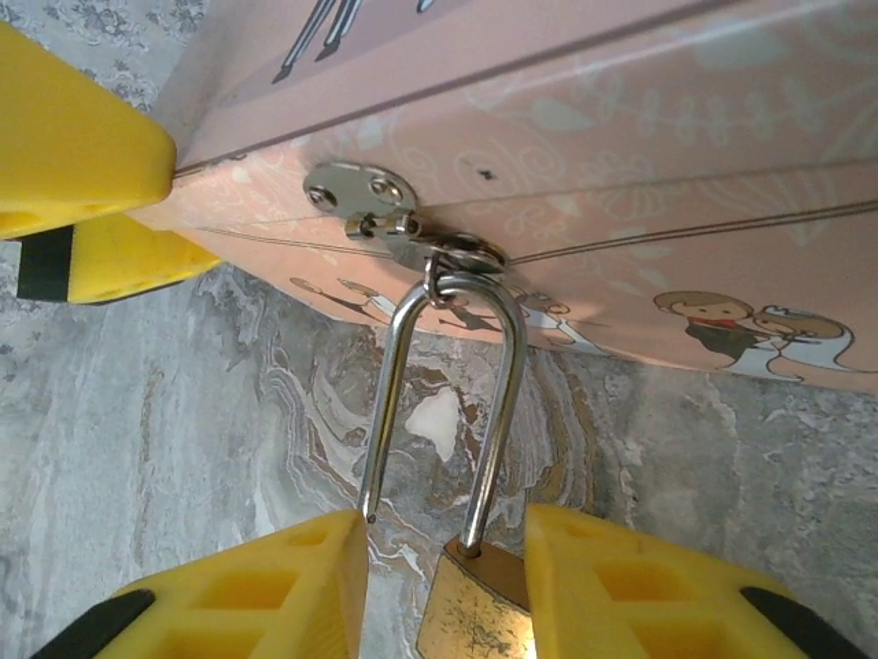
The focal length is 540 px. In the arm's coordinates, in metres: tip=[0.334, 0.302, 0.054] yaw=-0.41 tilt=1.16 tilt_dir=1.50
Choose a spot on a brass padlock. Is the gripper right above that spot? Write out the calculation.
Brass padlock: pixel (473, 604)
Going straight down, the gripper lands at: (501, 550)
Error right in the picture ≈ -0.007 m
Error up in the picture ≈ -0.009 m
Picture right, in the arm's axes = (cos(yaw), sin(yaw)) = (cos(-0.41), sin(-0.41)) = (0.917, -0.399)
Picture up, in the arm's axes = (-sin(yaw), cos(yaw)) = (0.399, 0.917)
Move = error right × picture right + error up × picture up = -0.007 × (0.917, -0.399) + (-0.009) × (0.399, 0.917) = (-0.010, -0.005) m
New position = tip + move = (0.334, 0.302) + (-0.010, -0.005) = (0.324, 0.297) m
Distance to move = √((-0.010)² + (-0.005)²) = 0.011 m
Lined up (within 0.02 m)? 0.011 < 0.02, so yes
